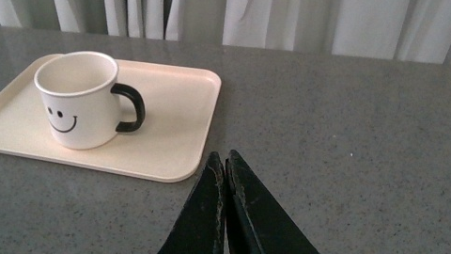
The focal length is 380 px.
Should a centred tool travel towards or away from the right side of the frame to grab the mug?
Away from
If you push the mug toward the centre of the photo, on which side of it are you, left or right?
Left
